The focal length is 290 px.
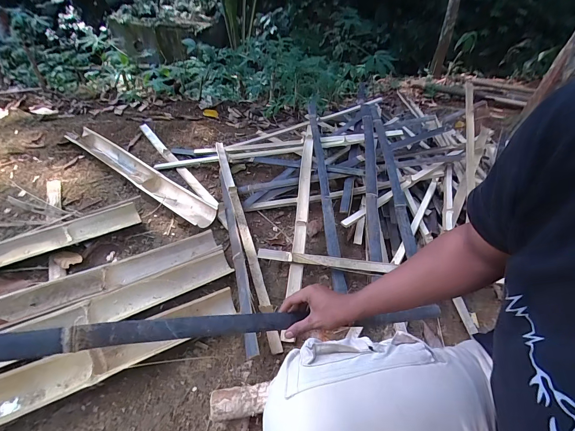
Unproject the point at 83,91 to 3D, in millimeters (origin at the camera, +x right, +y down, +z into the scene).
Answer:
(-1231, -749, 1770)

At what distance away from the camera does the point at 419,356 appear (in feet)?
1.232

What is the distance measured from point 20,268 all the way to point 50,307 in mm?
203

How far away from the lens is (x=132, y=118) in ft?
5.275

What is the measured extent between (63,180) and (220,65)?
1.440 m

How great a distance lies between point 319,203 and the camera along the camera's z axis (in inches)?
43.33

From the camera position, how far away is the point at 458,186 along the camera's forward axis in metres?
1.092

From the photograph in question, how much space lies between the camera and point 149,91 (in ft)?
5.783

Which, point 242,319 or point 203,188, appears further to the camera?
point 203,188

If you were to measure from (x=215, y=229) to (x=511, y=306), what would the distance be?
0.870 meters

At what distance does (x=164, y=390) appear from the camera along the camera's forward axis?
0.651m

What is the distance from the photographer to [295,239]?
3.143 feet

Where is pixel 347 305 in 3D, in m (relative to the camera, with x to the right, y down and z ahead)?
(0.101, 0.150, 0.489)

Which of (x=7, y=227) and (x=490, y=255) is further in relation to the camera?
(x=7, y=227)

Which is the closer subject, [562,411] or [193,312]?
[562,411]

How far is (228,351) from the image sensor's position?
0.721 metres

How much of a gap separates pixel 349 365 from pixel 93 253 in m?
0.867

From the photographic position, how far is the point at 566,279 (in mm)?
216

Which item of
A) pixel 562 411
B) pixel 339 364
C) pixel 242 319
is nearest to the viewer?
pixel 562 411

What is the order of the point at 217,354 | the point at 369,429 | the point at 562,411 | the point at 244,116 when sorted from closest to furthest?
the point at 562,411 → the point at 369,429 → the point at 217,354 → the point at 244,116

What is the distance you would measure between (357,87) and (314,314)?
2.336m

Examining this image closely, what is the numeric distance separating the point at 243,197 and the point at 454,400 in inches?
34.71

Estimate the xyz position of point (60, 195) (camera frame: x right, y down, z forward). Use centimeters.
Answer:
(-82.6, -7.1, 106.6)
